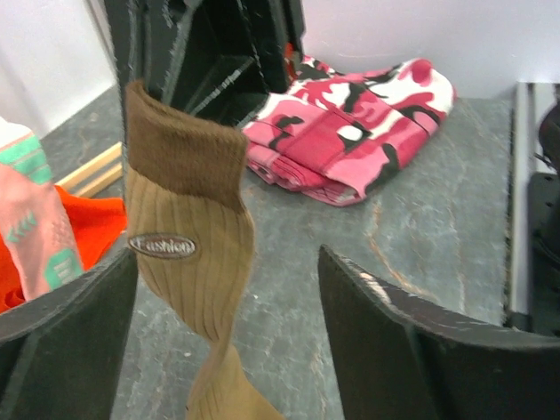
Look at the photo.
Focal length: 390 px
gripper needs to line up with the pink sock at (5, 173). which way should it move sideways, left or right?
left
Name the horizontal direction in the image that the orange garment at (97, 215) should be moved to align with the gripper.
right
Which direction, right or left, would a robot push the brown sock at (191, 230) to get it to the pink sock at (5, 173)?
left
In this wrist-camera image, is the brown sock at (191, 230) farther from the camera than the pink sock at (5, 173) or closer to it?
closer
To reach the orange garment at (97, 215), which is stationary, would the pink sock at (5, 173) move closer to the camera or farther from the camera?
farther
